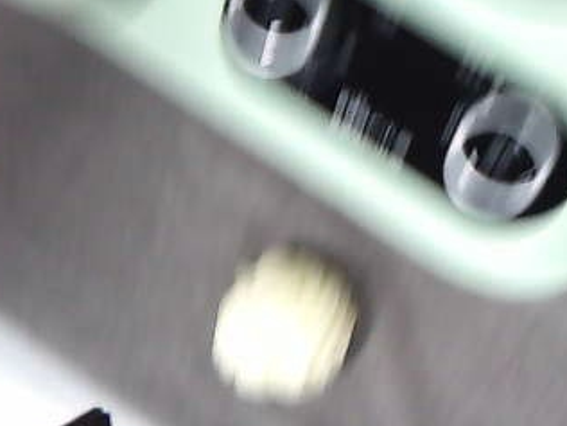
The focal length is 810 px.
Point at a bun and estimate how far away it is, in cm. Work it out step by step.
Position in the image: (284, 324)
Endpoints: (224, 293), (345, 363)
Apparent size = √((345 − 224)² + (363 − 293)²) = 140 px
Physical size ≈ 5.9 cm
Distance from the camera = focal length × physical size ÷ apparent size = 810 × 5.9 ÷ 140 = 34.1 cm
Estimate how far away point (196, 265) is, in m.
0.343
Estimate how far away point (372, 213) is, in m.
0.277
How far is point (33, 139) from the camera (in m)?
0.350
